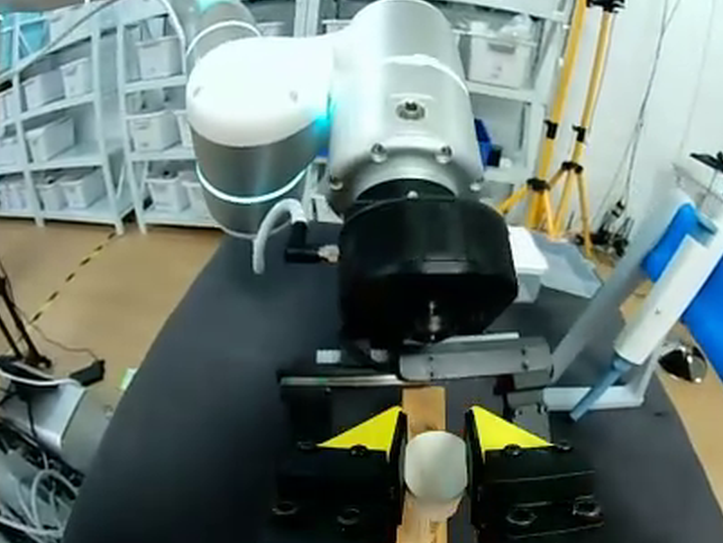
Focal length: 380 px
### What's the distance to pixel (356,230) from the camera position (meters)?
0.13

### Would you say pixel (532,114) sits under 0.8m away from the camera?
No

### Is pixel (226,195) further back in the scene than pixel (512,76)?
No

